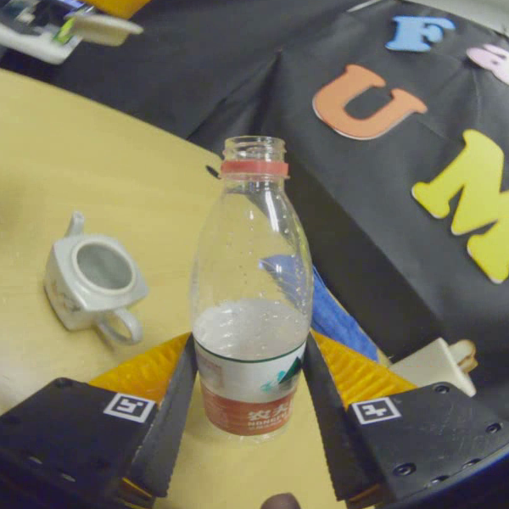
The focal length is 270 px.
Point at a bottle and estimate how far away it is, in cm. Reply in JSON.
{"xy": [251, 284], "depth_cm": 10.5}
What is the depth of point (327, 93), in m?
0.760
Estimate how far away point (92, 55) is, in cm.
72.1
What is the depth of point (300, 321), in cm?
11.1
